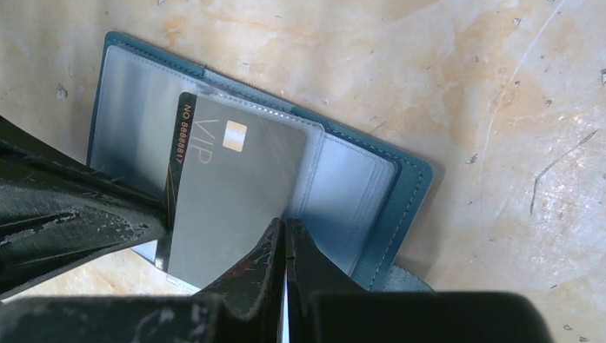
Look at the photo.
Assess if point (385, 141) is at a larger distance from the camera than point (63, 77). No.
i need the depth for point (326, 174)
Report lengths in inches. A rough figure will do. 6
Let me know the depth of point (56, 266). Report lengths in inches. A rough figure will do. 6
the camera and point (429, 16) less than 6.6 inches apart? Yes.
which is nearer, point (28, 226) or point (476, 82) point (476, 82)
Length of the straight line joining point (63, 77) and point (385, 141)? Report lengths in inches. A rough figure will do. 7
Can you measure point (476, 82) to point (28, 226)? Report lengths in inches. A rough figure will do. 7
